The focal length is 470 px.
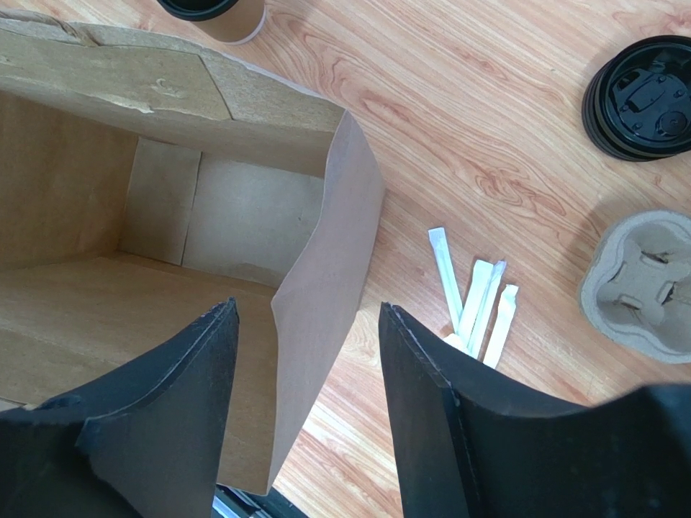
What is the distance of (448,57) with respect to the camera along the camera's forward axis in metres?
0.427

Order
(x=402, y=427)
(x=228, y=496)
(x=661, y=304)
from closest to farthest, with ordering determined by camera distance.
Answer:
(x=402, y=427) < (x=661, y=304) < (x=228, y=496)

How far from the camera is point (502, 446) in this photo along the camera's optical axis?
0.179 feet

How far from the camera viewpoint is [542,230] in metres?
0.426

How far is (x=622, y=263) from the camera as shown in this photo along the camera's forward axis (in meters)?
0.398

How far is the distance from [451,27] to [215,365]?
413 mm

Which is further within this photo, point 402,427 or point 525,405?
point 402,427

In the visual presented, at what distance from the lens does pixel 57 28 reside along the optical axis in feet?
0.454

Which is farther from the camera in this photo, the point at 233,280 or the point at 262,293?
the point at 233,280

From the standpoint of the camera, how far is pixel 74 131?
0.368m

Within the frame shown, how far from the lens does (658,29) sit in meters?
0.408

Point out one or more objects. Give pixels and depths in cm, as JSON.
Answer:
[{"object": "bag", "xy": [16, 162], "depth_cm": 31.7}]

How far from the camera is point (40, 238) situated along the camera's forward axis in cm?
35.6

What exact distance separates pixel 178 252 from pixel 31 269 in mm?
145

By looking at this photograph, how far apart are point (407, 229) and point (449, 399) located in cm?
36.9

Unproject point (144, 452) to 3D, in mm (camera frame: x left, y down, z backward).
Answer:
(29, 28, -65)

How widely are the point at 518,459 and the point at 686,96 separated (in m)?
0.430

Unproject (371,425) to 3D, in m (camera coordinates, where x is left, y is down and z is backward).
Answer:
(-0.024, 0.160, -0.450)
